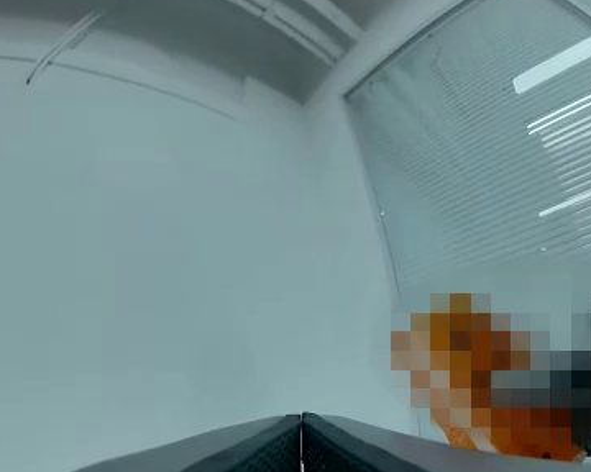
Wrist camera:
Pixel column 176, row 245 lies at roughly 818 mm from the camera.
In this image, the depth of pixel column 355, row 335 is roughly 1054 mm.
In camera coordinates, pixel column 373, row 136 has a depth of 1264 mm.
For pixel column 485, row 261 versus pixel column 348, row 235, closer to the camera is pixel column 485, row 261.
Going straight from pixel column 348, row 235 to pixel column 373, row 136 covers 536 mm.
